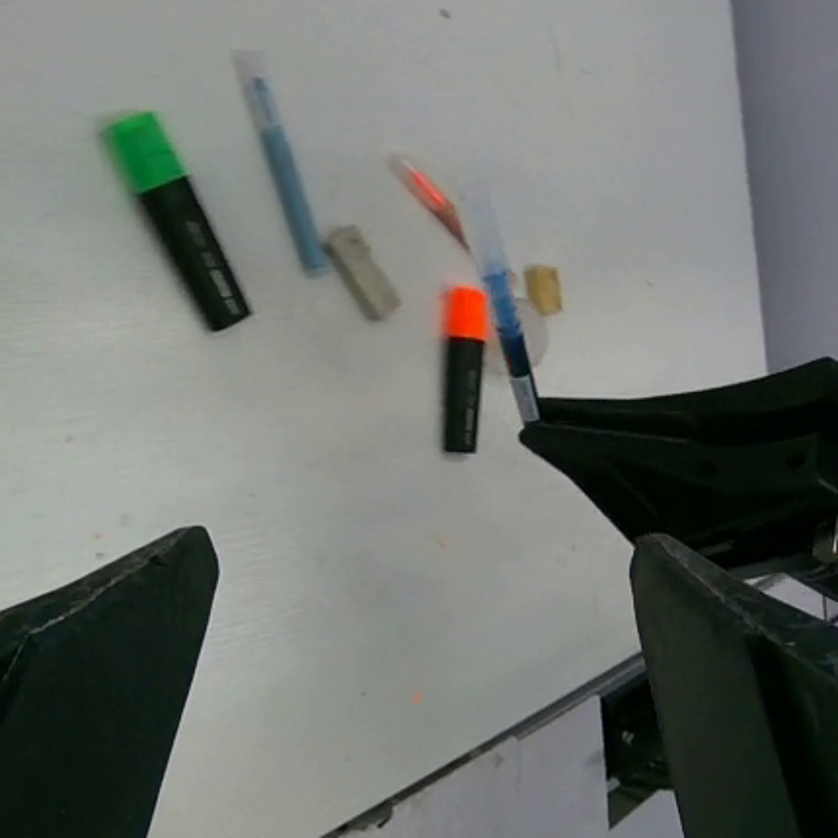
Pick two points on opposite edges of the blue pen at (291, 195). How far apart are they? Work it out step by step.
Actual span ≈ 12.1 cm
Edge pixels: (244, 52), (318, 274)
Span in the image = √((318 − 244)² + (274 − 52)²) = 234 px
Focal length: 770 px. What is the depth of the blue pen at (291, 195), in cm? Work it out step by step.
Distance = focal length × actual span / span in the image = 770 × 12.1 / 234 = 39.8 cm
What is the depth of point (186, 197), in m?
0.37
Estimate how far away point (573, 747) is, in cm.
57.9
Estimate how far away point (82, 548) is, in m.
0.35
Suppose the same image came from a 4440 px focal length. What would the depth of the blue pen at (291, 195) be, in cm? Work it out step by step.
Distance = focal length × actual span / span in the image = 4440 × 12.1 / 234 = 229.6 cm
